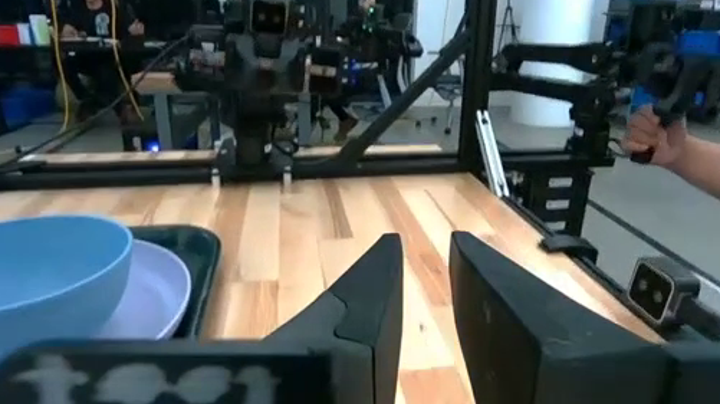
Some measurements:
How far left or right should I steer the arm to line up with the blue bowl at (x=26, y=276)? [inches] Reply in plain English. Looks like 12.0 inches left.
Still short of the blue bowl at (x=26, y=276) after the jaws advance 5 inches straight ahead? yes
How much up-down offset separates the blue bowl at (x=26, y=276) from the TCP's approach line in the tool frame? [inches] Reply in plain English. Roughly 6.0 inches down.
